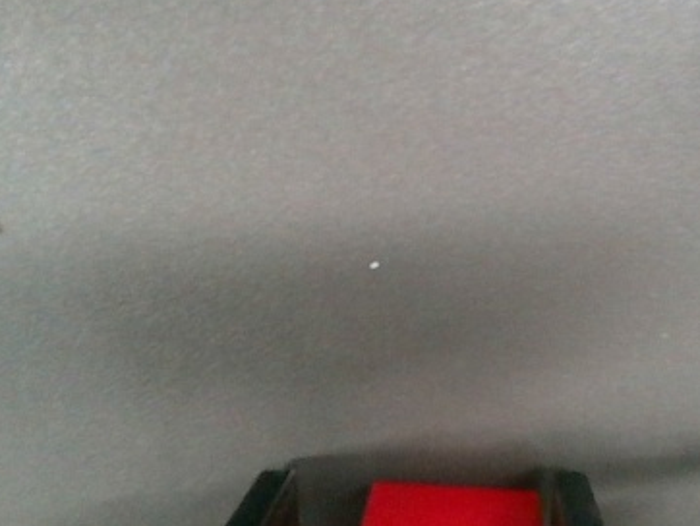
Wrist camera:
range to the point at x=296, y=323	15.1 cm
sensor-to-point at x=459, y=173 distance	14.0 cm
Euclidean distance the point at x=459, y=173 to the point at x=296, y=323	4.4 cm
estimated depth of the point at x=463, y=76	13.7 cm
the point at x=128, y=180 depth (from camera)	14.9 cm
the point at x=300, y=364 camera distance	15.2 cm
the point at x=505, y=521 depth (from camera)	13.9 cm
